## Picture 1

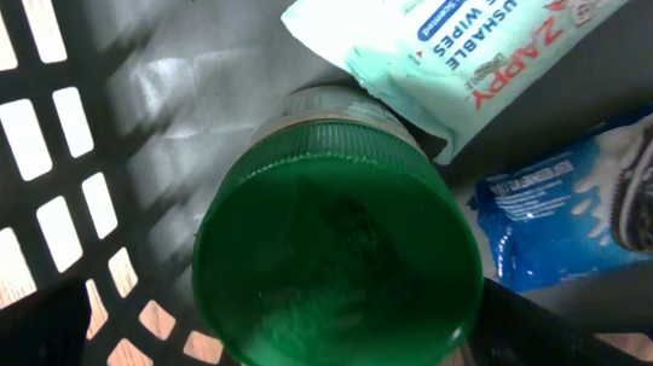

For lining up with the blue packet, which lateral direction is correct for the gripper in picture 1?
right

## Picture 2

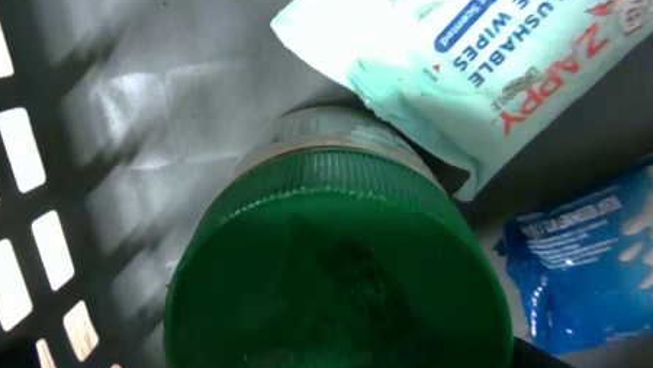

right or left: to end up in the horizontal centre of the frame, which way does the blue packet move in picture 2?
left

